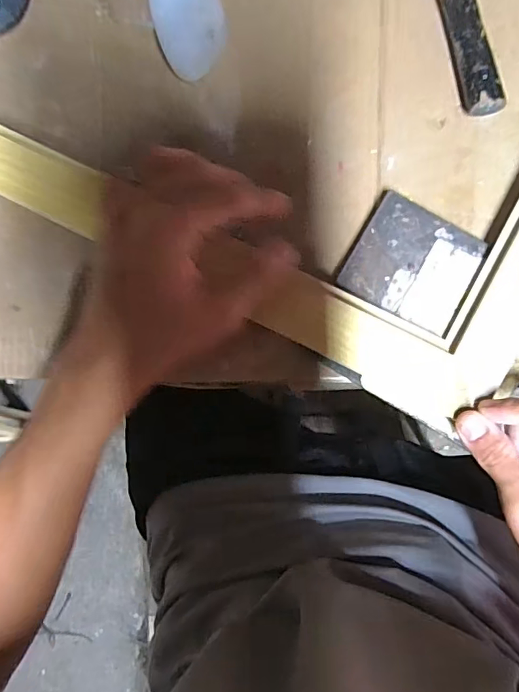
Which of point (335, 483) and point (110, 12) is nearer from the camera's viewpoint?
point (110, 12)

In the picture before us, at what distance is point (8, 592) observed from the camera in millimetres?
267

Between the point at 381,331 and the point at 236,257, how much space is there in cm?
10.4

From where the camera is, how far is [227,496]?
42.8cm

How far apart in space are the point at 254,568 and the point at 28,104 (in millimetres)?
370

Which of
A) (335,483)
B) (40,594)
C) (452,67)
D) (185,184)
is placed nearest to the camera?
(185,184)

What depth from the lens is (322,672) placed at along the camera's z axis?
0.24 metres

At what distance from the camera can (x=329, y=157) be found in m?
0.34

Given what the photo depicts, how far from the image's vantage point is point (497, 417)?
26.8 centimetres

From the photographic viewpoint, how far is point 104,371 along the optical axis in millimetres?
244

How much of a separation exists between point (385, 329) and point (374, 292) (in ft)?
0.09

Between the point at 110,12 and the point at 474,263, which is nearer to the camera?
the point at 474,263

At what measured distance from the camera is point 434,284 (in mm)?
310

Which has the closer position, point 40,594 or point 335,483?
point 40,594

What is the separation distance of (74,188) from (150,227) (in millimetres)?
132

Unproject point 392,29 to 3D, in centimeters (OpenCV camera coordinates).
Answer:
(8.7, -20.4, 33.9)

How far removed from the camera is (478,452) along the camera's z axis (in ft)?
0.89

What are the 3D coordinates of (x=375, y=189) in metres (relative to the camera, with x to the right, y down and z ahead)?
(0.077, -0.100, 0.330)

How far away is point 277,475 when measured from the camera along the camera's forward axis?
44.3cm

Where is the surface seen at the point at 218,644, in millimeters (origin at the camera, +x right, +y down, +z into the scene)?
(-25, 188, 298)

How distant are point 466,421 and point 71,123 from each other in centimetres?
32.2

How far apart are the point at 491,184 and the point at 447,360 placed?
0.391ft

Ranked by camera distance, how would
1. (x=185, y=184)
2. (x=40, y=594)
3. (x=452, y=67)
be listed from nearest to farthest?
(x=185, y=184) → (x=40, y=594) → (x=452, y=67)
